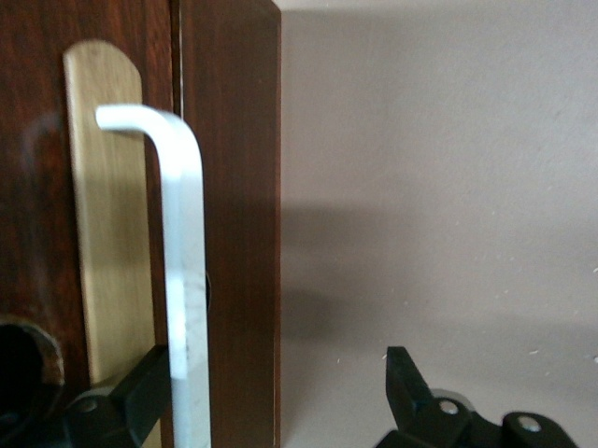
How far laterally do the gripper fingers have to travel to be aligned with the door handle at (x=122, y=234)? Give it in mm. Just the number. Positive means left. 54
